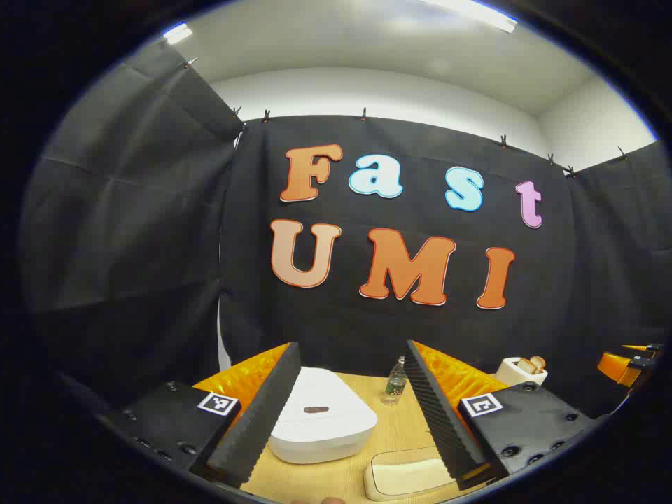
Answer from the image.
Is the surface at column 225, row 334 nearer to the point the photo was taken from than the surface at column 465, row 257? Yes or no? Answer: No
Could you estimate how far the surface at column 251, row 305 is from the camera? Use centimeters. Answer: The distance from the camera to the surface at column 251, row 305 is 102.9cm.
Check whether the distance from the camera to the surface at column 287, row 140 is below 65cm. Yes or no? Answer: No
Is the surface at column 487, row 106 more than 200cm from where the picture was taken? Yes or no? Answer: No
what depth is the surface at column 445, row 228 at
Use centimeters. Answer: Judging by eye, the surface at column 445, row 228 is 81.0cm from the camera.
